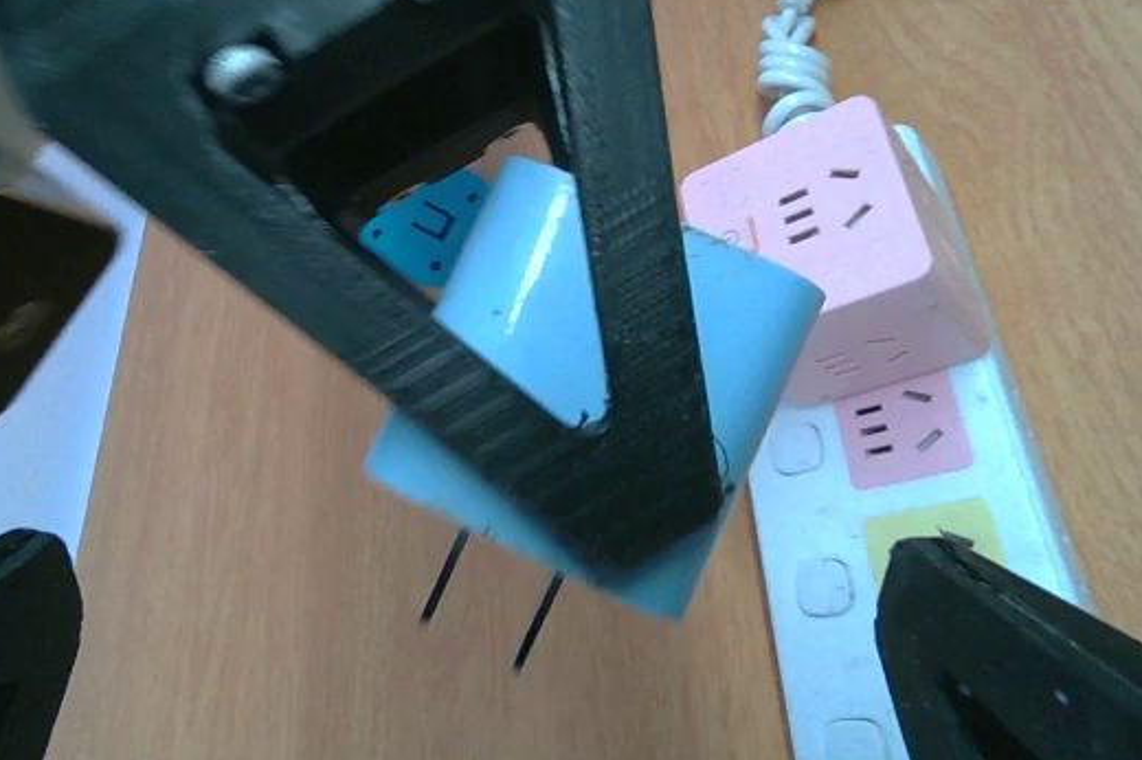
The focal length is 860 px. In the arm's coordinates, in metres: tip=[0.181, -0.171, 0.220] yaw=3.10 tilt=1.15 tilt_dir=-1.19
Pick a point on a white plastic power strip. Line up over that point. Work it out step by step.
White plastic power strip: at (811, 508)
Where the gripper would land: (1009, 708)
Gap right in the image ≈ -0.032 m
Gap up in the image ≈ 0.054 m
Image right, in the arm's axes = (cos(yaw), sin(yaw)) = (cos(3.10), sin(3.10)) = (-0.999, 0.042)
Image up, in the arm's axes = (-sin(yaw), cos(yaw)) = (-0.042, -0.999)
Move = gap right * image right + gap up * image up = -0.032 * (-0.999, 0.042) + 0.054 * (-0.042, -0.999) = (0.030, -0.055) m
New position = tip + move = (0.181, -0.171) + (0.030, -0.055) = (0.211, -0.226) m
Length of the move = sqrt(0.030^2 + (-0.055)^2) = 0.063 m
Lined up already (within 0.02 m)? 0.063 >= 0.02, so no
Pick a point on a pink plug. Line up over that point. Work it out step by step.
Pink plug: at (824, 198)
Where the gripper would land: (1009, 708)
Gap right in the image ≈ 0.009 m (as if seen from straight overhead; perspective puts the point's pixel left of the landing spot)
Gap up in the image ≈ 0.116 m
Image right, in the arm's axes = (cos(yaw), sin(yaw)) = (cos(3.10), sin(3.10)) = (-0.999, 0.042)
Image up, in the arm's axes = (-sin(yaw), cos(yaw)) = (-0.042, -0.999)
Move = gap right * image right + gap up * image up = 0.009 * (-0.999, 0.042) + 0.116 * (-0.042, -0.999) = (-0.014, -0.116) m
New position = tip + move = (0.181, -0.171) + (-0.014, -0.116) = (0.167, -0.287) m
Length of the move = sqrt((-0.014)^2 + (-0.116)^2) = 0.117 m
Lined up already (within 0.02 m)? 0.117 >= 0.02, so no
